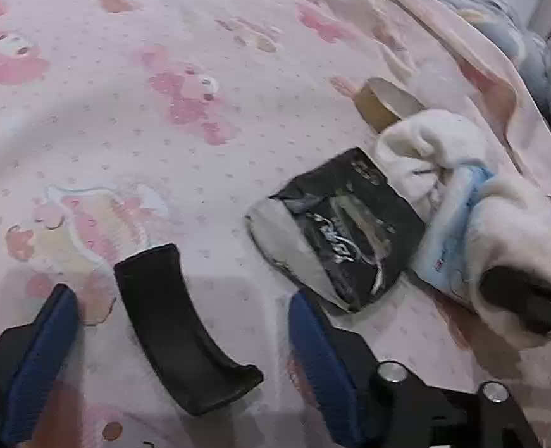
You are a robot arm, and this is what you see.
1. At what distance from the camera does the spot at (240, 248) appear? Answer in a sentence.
The range from the camera to the spot at (240, 248) is 14.4 centimeters.
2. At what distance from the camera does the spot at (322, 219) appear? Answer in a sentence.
The range from the camera to the spot at (322, 219) is 13.7 centimeters.
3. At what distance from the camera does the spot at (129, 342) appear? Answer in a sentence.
The range from the camera to the spot at (129, 342) is 11.0 centimeters.
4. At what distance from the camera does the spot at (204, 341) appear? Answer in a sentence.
The range from the camera to the spot at (204, 341) is 10.5 centimeters.
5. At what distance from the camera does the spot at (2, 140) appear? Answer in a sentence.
The range from the camera to the spot at (2, 140) is 12.8 centimeters.
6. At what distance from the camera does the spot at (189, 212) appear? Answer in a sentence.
The range from the camera to the spot at (189, 212) is 14.4 centimeters.
